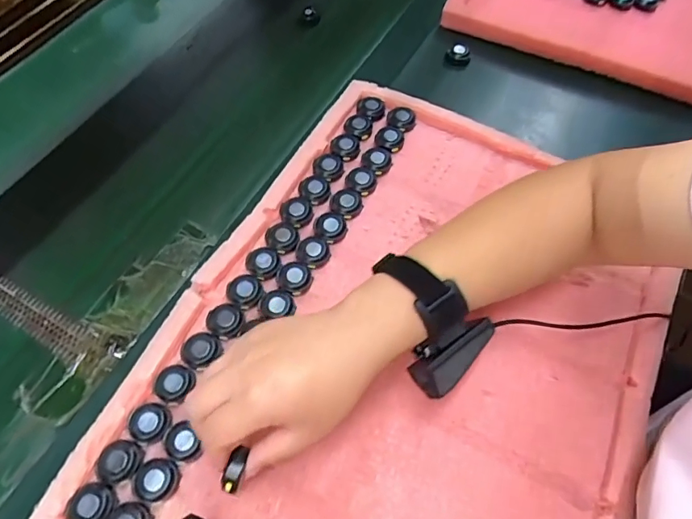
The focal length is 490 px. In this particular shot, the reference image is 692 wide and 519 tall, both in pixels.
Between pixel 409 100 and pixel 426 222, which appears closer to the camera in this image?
pixel 426 222

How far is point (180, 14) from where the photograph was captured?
0.88 m

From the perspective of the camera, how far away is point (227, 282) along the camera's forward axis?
44.0cm

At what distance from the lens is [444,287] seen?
33.0 centimetres

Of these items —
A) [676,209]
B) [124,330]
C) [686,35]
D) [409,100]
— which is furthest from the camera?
[686,35]

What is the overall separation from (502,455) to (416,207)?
235mm

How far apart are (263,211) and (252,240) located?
0.107ft

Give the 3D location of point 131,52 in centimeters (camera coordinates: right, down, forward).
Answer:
(-37.5, -36.3, 85.0)

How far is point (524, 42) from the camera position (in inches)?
23.65

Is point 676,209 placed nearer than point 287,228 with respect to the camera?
Yes

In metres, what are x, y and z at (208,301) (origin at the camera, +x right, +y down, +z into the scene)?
(-0.120, 0.036, 0.432)

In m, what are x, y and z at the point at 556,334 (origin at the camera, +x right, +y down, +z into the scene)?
(0.178, 0.063, 0.412)

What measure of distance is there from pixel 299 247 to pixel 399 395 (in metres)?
0.16

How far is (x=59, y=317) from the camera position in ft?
1.51

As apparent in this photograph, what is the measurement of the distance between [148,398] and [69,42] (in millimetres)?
622

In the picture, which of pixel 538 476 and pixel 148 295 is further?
pixel 148 295

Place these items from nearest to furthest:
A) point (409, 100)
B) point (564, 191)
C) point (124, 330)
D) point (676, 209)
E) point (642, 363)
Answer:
point (676, 209), point (564, 191), point (642, 363), point (124, 330), point (409, 100)

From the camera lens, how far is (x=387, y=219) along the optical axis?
47.7 centimetres

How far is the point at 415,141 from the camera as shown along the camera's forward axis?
52.1 cm

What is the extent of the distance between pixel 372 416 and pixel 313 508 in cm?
7.7

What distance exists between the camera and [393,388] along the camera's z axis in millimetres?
401

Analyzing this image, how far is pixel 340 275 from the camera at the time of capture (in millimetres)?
449

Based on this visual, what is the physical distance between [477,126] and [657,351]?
0.28 meters
